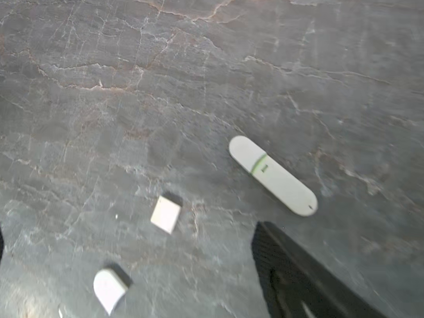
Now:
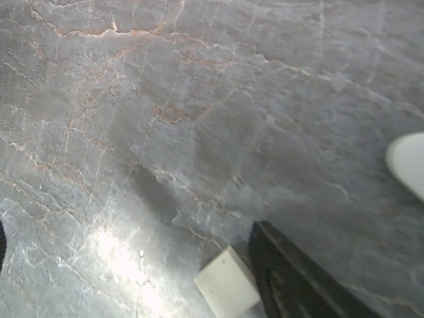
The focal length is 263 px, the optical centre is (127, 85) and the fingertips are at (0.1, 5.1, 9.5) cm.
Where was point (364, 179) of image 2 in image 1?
[221, 159]
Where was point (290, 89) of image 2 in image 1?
[192, 120]
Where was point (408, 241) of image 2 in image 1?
[237, 183]
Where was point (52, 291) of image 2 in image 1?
[50, 258]
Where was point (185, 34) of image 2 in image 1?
[142, 91]
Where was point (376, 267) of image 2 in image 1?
[227, 197]
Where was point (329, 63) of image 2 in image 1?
[208, 108]
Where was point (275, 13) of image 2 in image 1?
[186, 84]
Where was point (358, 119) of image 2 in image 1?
[219, 133]
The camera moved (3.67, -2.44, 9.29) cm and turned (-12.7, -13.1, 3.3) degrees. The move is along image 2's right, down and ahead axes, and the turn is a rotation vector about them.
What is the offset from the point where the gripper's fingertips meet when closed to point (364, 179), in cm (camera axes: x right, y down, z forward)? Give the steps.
In image 1: (221, 159)
Lens distortion: small
Corrected for the turn = (221, 159) rotated by (12.7, 13.1, -3.3) degrees = (294, 96)
Parallax in y = 96 - 179 = -83 px
Pixels from centre = 96 - 85 = 11 px
Depth = (focal length · move down - pixels from centre · move ahead) / parallax = (263 · (-2.44) - 11 · 9.29) / (-83) = (-641.72 - 102.19) / (-83) = -743.91 / (-83) = 9.0 cm
Right of the camera ≈ 8.1 cm
Down from the camera ≈ 3.0 cm
From the fingertips = (right, down, depth) - fingertips = (8.1, 3.0, 9.0) - (0.1, 5.1, 9.5) = (8.0, -2.1, -0.5) cm
If I closed now, would that point be between the fingertips? no
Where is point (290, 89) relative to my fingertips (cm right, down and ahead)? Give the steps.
In image 1: (192, 120)
Lens distortion: small, but non-square pixels can throw off triangulation
Depth ≈ 10.0 cm
Right of the camera = (x - centre x) · depth / focal length = (290 - 127) · 10.0 / 263 = 6.2 cm
Down from the camera = (y - centre y) · depth / focal length = (89 - 85) · 10.0 / 263 = 0.2 cm
From the fingertips = (right, down, depth) - fingertips = (6.2, 0.2, 10.0) - (0.1, 5.1, 9.5) = (6.1, -4.9, 0.5) cm
If I closed now, would that point be between the fingertips? no
